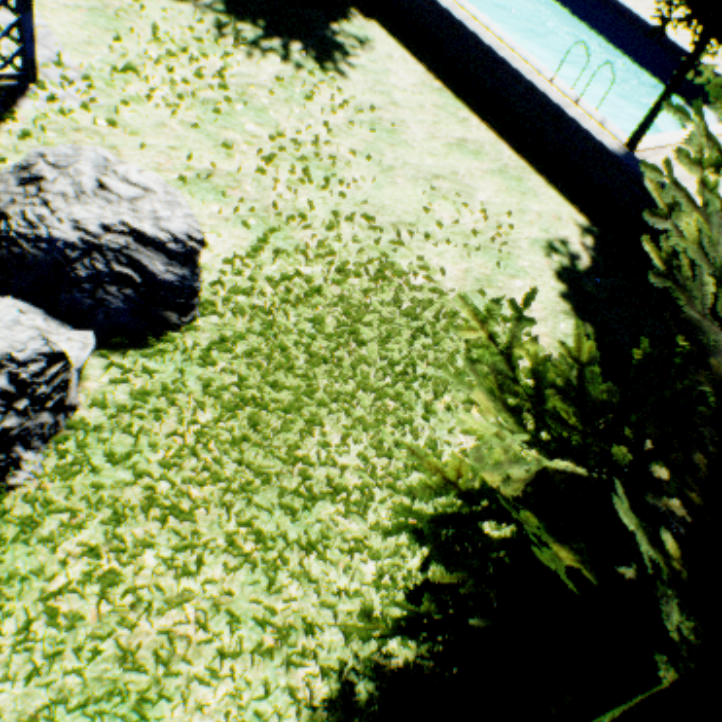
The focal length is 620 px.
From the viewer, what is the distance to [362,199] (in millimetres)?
7185

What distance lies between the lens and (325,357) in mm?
5466

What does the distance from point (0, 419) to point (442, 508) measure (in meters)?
3.07

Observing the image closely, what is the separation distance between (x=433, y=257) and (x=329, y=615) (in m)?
4.05

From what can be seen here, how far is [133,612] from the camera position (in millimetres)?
3895

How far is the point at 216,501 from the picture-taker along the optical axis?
4.39m

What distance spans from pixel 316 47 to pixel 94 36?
10.2 ft

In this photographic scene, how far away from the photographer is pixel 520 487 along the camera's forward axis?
137 inches

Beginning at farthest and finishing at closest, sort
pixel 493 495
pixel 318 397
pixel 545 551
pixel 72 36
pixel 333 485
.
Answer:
pixel 72 36 > pixel 318 397 > pixel 333 485 > pixel 493 495 > pixel 545 551

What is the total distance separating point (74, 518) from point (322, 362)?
218 cm

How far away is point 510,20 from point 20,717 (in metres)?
21.6

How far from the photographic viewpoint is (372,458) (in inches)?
194

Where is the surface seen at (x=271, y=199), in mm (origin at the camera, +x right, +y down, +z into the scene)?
(-936, -1737, 6674)

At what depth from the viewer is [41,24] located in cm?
735

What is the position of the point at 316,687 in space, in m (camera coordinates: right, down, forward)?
(-0.26, 1.98, 3.92)

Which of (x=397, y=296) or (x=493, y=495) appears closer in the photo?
(x=493, y=495)

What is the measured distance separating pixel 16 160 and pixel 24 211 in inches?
50.9

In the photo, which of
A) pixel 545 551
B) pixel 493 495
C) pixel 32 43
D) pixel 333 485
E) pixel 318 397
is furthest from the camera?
pixel 32 43

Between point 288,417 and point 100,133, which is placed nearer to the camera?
point 288,417

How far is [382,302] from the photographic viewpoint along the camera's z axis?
20.2 feet

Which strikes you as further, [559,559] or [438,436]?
[438,436]

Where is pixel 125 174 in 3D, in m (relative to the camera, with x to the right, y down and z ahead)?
(-1.96, -1.58, 5.35)

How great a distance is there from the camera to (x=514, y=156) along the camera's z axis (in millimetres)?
9061
